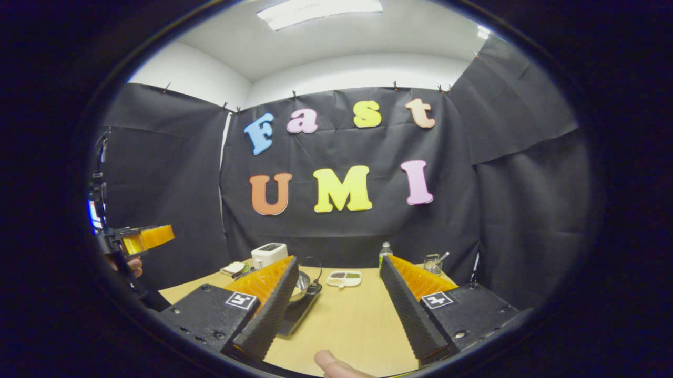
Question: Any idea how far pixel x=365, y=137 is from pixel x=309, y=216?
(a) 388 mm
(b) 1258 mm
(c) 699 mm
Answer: c

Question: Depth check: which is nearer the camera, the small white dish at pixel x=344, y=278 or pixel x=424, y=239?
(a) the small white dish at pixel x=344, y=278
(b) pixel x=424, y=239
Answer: a

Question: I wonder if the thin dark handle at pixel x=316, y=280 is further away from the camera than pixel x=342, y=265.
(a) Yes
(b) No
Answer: b

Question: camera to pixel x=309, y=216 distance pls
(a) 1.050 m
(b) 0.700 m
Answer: a

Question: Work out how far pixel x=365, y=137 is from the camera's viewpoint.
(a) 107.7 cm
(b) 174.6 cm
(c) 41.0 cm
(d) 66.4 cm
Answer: a

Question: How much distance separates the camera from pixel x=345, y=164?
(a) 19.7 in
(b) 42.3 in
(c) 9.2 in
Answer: b

